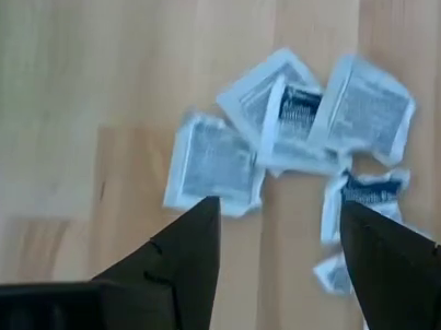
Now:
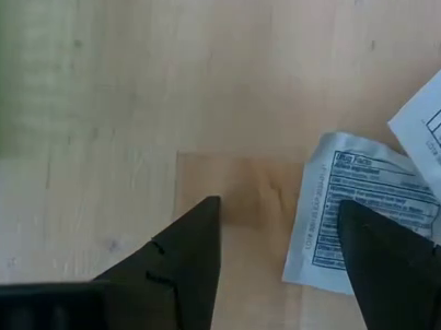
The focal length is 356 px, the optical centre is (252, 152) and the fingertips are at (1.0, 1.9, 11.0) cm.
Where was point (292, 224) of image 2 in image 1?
[169, 169]
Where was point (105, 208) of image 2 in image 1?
[50, 164]
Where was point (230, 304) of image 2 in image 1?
[127, 224]
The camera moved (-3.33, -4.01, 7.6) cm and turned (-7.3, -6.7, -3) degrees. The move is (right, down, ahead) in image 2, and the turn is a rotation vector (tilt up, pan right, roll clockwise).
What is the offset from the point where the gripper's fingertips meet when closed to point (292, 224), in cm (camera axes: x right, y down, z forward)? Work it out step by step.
In image 1: (169, 169)
Lens distortion: small
With the camera's turn undone = (169, 169) rotated by (7.3, 6.7, 3) degrees = (212, 120)
Parallax in y = 120 - 224 = -104 px
Pixels from centre = 120 - 152 = -32 px
Depth = (focal length × move down - pixels from centre × move ahead) / parallax = (356 × (-4.01) - (-32) × 7.6) / (-104) = (-1427.56 - (-243.2)) / (-104) = -1184.36 / (-104) = 11.4 cm
Right of the camera = (x - centre x) × depth / focal length = (292 - 252) × 11.4 / 356 = 1.3 cm
Down from the camera = (y - centre y) × depth / focal length = (224 - 152) × 11.4 / 356 = 2.3 cm
Offset = (right, down, depth) - fingertips = (1.3, 2.3, 11.4) - (1.0, 1.9, 11.0) = (0.3, 0.4, 0.4) cm
Between the fingers? yes
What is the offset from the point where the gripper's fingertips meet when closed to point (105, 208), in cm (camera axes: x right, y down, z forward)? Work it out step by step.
In image 1: (50, 164)
Lens distortion: small
With the camera's turn undone = (50, 164) rotated by (7.3, 6.7, 3) degrees = (102, 110)
Parallax in y = 110 - 208 = -98 px
Pixels from centre = 110 - 152 = -42 px
Depth = (focal length × move down - pixels from centre × move ahead) / parallax = (356 × (-4.01) - (-42) × 7.6) / (-98) = (-1427.56 - (-319.2)) / (-98) = -1108.36 / (-98) = 11.3 cm
Right of the camera = (x - centre x) × depth / focal length = (105 - 252) × 11.3 / 356 = -4.7 cm
Down from the camera = (y - centre y) × depth / focal length = (208 - 152) × 11.3 / 356 = 1.8 cm
Offset = (right, down, depth) - fingertips = (-4.7, 1.8, 11.3) - (1.0, 1.9, 11.0) = (-5.7, -0.1, 0.3) cm
Between the fingers? no
